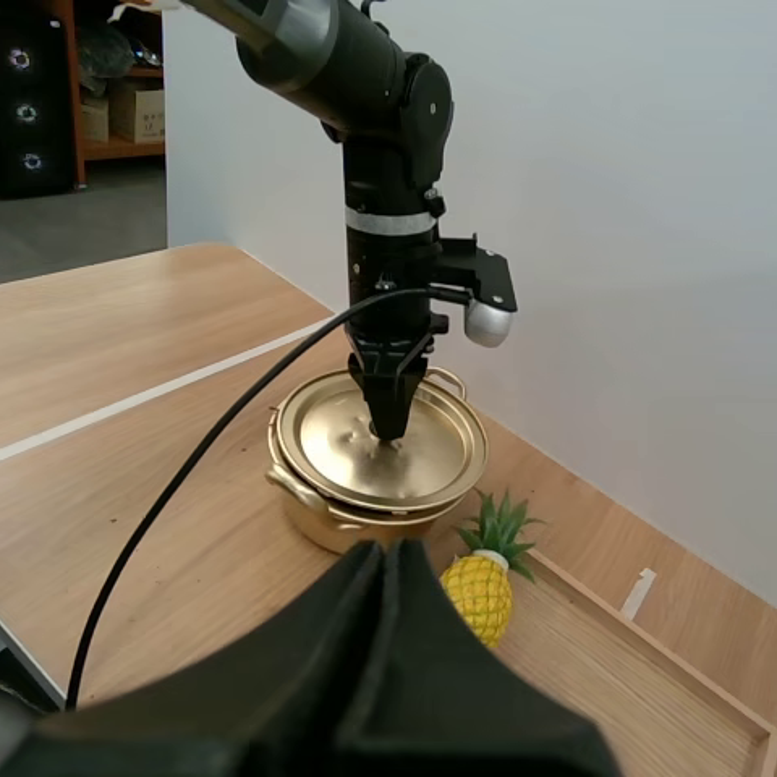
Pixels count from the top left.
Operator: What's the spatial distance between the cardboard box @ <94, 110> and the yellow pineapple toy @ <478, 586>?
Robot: My estimate is 2.436 metres.
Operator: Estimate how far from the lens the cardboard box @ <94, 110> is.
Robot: Depth: 2.163 metres.
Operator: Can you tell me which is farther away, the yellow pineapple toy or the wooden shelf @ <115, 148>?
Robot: That would be the wooden shelf.
